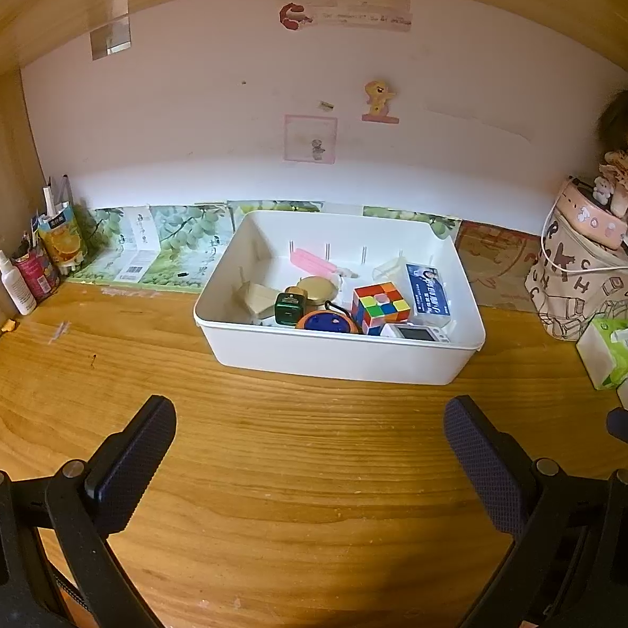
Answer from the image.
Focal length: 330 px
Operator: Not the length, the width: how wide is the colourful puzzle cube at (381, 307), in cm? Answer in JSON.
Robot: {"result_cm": 6.8}
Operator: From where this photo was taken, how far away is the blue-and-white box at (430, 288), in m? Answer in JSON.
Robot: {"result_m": 0.413}
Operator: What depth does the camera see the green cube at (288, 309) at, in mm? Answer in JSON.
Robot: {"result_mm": 406}
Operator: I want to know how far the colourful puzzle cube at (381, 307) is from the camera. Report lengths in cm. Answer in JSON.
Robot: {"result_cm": 37.7}
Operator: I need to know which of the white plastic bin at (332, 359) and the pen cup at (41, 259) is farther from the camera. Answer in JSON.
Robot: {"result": "pen cup"}
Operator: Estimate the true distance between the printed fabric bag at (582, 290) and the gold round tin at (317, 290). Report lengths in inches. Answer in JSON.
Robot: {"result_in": 15.4}
